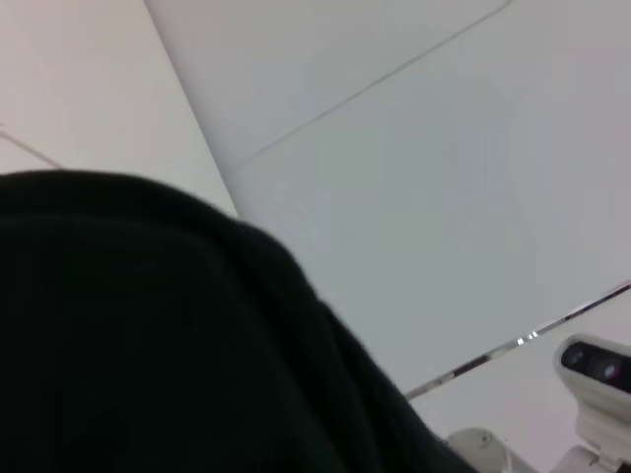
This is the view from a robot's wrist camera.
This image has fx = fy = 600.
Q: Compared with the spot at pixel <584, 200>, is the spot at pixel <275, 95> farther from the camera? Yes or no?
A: Yes.
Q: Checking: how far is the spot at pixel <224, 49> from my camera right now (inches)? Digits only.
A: 35
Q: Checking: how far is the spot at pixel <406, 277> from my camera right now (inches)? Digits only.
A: 29
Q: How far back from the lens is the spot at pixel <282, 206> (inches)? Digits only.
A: 32
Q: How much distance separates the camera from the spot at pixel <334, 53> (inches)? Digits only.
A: 33
